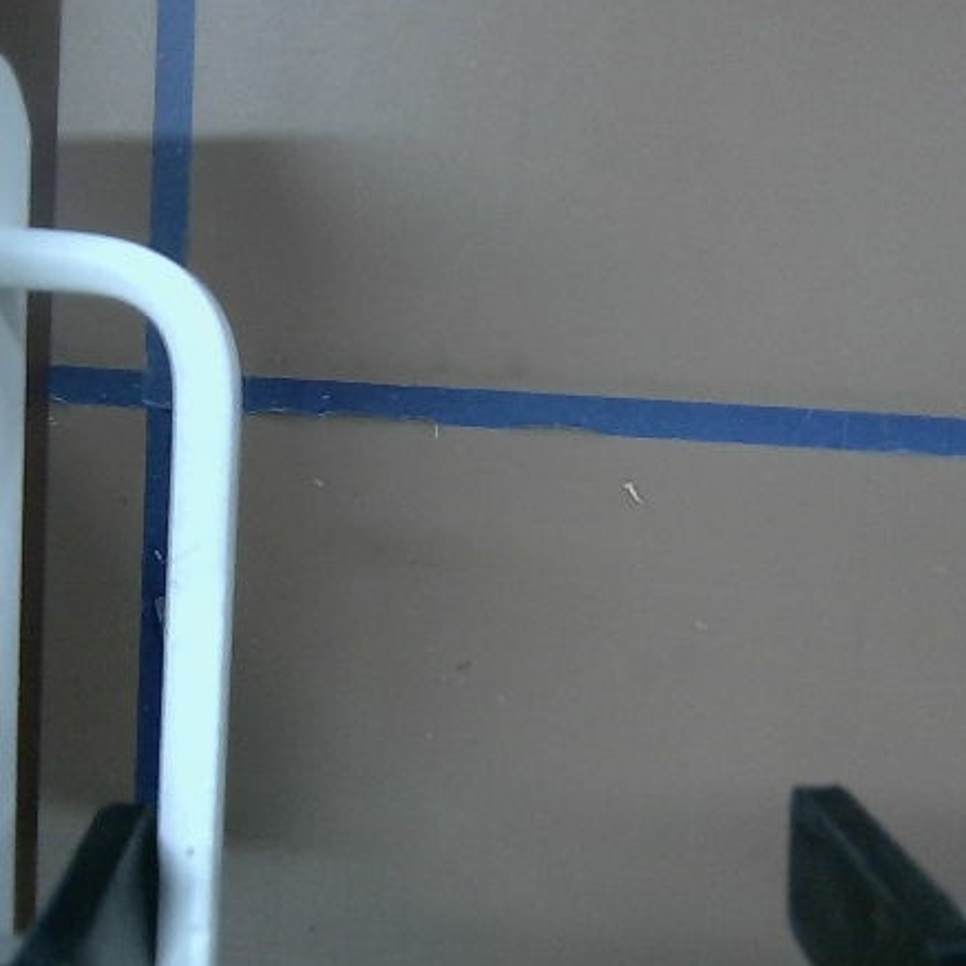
* **pixel of the white bar handle:** (195, 575)
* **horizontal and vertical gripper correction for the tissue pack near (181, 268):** Not found.
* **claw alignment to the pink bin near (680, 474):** Pink bin not visible.
